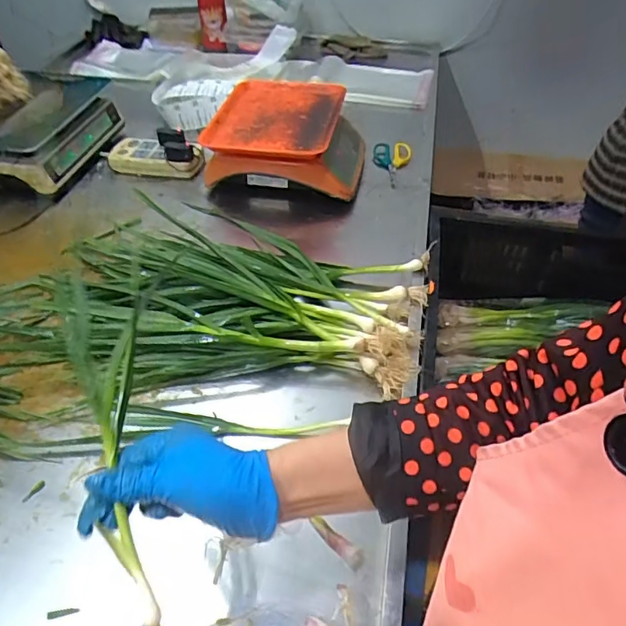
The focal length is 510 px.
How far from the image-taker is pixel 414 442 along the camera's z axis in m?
0.361

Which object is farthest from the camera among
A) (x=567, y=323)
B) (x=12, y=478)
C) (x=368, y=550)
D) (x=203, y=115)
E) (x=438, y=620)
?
(x=203, y=115)

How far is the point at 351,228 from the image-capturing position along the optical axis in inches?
35.73

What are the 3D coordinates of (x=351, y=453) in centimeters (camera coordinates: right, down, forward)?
(2.7, 9.9, 36.2)

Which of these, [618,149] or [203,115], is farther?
[203,115]

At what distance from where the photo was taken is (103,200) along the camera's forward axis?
3.239 ft

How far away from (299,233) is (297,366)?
14.36 inches

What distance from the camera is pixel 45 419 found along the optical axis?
648 millimetres

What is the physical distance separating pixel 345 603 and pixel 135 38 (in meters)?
1.600

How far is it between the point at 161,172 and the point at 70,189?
0.580 ft

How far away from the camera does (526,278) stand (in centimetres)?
96.6

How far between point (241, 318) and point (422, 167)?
0.625m

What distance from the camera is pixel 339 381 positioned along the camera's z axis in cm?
73.0

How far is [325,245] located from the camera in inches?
39.01

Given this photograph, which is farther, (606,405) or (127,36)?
(127,36)

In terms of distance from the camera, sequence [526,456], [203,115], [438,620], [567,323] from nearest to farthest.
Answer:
[526,456]
[438,620]
[567,323]
[203,115]

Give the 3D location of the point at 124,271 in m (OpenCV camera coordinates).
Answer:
(-0.300, -0.066, 0.818)

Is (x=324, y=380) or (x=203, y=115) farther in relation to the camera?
(x=203, y=115)

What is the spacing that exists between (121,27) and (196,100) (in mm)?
632

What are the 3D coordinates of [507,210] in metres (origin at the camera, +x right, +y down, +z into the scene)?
(0.630, -0.330, 1.664)

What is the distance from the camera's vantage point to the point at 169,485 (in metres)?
0.348

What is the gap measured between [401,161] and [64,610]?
0.943 metres

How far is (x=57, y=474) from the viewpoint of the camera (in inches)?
23.64
